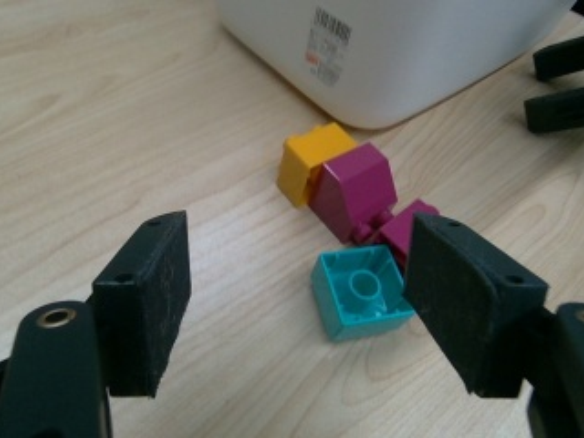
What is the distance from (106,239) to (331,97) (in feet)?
0.47

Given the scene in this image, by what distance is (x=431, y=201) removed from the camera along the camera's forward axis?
8.98 inches

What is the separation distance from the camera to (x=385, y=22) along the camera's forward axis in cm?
18.4

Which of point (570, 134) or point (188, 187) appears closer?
point (188, 187)

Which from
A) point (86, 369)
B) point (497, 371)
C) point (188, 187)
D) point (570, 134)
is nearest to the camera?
point (86, 369)

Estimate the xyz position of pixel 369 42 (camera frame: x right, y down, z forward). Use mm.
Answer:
(37, -85, 195)

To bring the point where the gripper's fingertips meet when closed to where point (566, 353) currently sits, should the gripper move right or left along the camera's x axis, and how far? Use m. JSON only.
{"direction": "right", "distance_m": 0.041}

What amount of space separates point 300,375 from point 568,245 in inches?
6.68

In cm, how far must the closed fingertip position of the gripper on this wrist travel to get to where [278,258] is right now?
7.5

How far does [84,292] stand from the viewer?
0.523 feet

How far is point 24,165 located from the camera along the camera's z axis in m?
0.19

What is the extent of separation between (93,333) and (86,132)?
0.18 m

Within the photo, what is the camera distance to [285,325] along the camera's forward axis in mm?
169

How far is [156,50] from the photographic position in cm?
26.3

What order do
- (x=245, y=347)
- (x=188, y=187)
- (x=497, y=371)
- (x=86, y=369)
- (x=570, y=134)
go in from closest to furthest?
(x=86, y=369) → (x=497, y=371) → (x=245, y=347) → (x=188, y=187) → (x=570, y=134)

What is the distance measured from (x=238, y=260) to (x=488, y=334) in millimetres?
125

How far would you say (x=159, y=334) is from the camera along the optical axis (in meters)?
0.08

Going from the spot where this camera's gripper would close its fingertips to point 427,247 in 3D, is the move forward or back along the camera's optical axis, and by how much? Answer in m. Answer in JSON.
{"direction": "back", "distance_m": 0.020}

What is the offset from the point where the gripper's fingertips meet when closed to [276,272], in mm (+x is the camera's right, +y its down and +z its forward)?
(-8, 17, 69)

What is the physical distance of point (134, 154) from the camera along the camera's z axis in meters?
0.21

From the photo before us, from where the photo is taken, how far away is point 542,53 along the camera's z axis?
0.31 meters

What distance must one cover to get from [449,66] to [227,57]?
0.468ft

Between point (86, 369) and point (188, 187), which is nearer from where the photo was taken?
point (86, 369)

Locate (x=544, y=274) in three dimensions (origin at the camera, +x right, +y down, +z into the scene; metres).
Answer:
(0.129, 0.029, 0.213)

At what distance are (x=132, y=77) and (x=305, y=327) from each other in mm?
187

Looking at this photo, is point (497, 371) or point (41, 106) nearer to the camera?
point (497, 371)

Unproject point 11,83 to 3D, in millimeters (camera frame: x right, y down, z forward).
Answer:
(-166, -81, 221)
